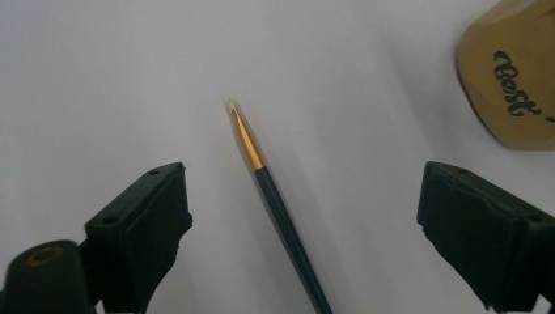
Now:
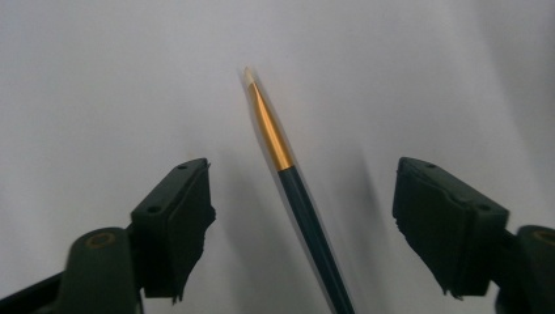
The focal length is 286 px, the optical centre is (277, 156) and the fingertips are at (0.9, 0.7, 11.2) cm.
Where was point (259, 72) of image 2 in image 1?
[239, 101]
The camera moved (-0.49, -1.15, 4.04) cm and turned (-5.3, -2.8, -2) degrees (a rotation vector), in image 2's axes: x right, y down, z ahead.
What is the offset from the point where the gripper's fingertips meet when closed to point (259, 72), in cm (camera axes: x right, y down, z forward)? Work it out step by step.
Match in image 1: (239, 101)
Lens distortion: small
Without the rotation = (239, 101) rotated by (5.3, 2.8, 2) degrees = (255, 72)
Parallax in x = 255 - 259 = -4 px, too small to triangulate
Estimated depth ≈ 11.8 cm
Right of the camera = (x - centre x) * depth / focal length = (259 - 277) * 11.8 / 286 = -0.7 cm
Down from the camera = (y - centre y) * depth / focal length = (72 - 156) * 11.8 / 286 = -3.5 cm
Offset = (right, down, depth) - fingertips = (-0.7, -3.5, 11.8) - (0.9, 0.7, 11.2) = (-1.6, -4.2, 0.6) cm
Would closing now pinch that exact spot? no
